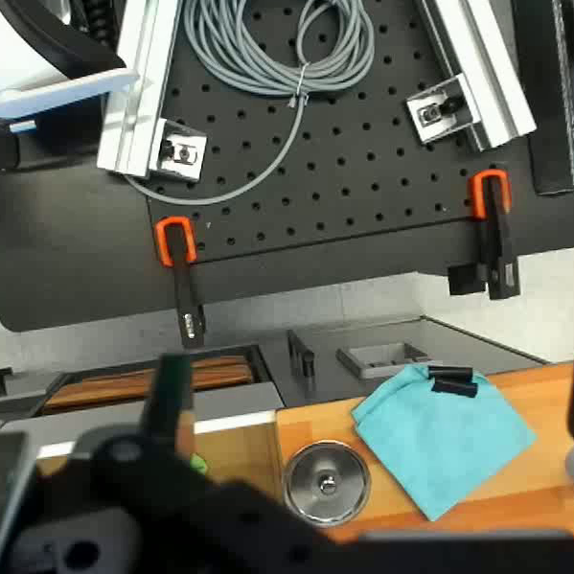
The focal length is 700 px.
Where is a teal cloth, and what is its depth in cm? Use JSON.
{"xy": [443, 436], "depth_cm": 76.9}
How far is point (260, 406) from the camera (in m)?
0.874
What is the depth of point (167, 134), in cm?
58.2
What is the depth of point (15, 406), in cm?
111.2
